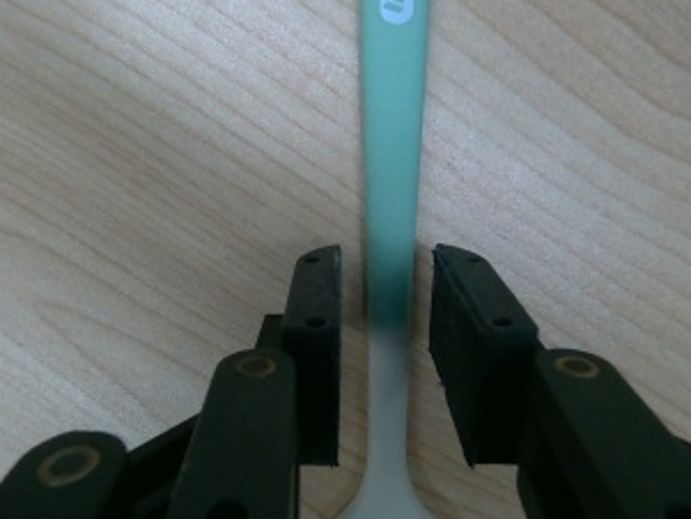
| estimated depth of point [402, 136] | 11 cm. |
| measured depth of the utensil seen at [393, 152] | 11 cm. |
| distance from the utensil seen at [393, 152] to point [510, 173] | 3 cm. |
